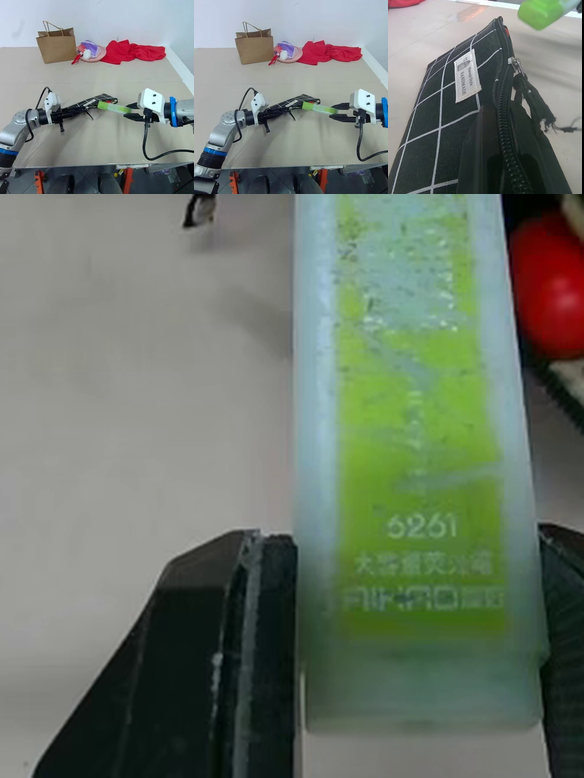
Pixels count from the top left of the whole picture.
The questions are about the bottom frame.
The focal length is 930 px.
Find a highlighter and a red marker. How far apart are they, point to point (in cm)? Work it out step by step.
Highlighter: pixel (416, 345), depth ≈ 9.9 cm
Red marker: pixel (561, 288), depth ≈ 18.4 cm
Offset in the image plane ≈ 4.5 cm
Depth offset = 18.4 - 9.9 = 8.5 cm
Distance = sqrt(offset in the image plane^2 + depth offset^2) = sqrt(4.5^2 + 8.5^2) = 9.6 cm
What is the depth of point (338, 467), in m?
0.094
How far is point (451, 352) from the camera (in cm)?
9.9
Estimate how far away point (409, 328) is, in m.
0.100
